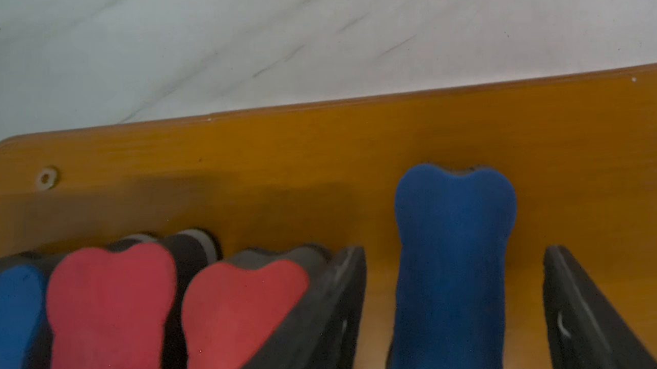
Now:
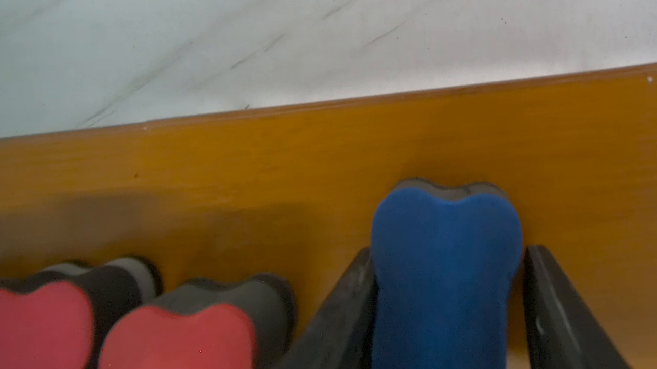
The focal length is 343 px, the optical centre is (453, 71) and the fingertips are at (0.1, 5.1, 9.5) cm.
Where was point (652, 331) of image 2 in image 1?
[639, 290]
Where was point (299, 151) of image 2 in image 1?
[340, 139]
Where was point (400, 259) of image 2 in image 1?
[417, 223]
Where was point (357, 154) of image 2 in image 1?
[389, 142]
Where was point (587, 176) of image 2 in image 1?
[581, 160]
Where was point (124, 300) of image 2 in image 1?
[195, 261]
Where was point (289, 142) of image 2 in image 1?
[331, 131]
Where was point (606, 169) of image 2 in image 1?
[597, 154]
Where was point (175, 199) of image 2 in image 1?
[234, 180]
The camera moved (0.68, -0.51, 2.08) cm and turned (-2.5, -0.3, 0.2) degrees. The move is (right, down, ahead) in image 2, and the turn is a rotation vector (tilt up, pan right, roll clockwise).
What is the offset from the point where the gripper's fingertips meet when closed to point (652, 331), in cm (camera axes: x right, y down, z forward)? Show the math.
In image 1: (639, 290)
Lens distortion: small
Without the rotation = (639, 290) rotated by (2.5, 0.3, -0.2) degrees = (637, 269)
Parallax in y = 269 - 331 = -62 px
Pixels from centre = 269 - 71 = 198 px
Depth = (focal length * move down - pixels from centre * move ahead) / parallax = (343 * (-0.51) - 198 * 2.08) / (-62) = (-174.93 - 411.84) / (-62) = -586.77 / (-62) = 9.5 cm
Right of the camera: about 5.5 cm
Down from the camera: about 6.7 cm
Offset = (right, down, depth) - fingertips = (5.5, 6.7, 9.5) - (0.1, 5.1, 9.5) = (5.4, 1.6, 0.0) cm
Between the fingers? no
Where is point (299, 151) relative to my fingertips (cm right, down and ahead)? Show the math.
In image 1: (340, 139)
Lens distortion: small
Without the rotation = (340, 139) rotated by (2.5, 0.3, -0.2) degrees = (343, 124)
Parallax in x = 343 - 299 = 44 px
Pixels from centre = 343 - 453 = -110 px
Depth = (focal length * move right - pixels from centre * move ahead) / parallax = (343 * 0.68 - (-110) * 2.08) / 44 = (233.24 - (-228.8)) / 44 = 462.04 / 44 = 10.5 cm
Right of the camera = (x - centre x) * depth / focal length = (299 - 453) * 10.5 / 343 = -4.7 cm
Down from the camera = (y - centre y) * depth / focal length = (151 - 71) * 10.5 / 343 = 2.4 cm
Offset = (right, down, depth) - fingertips = (-4.7, 2.4, 10.5) - (0.1, 5.1, 9.5) = (-4.8, -2.7, 1.0) cm
Between the fingers? no
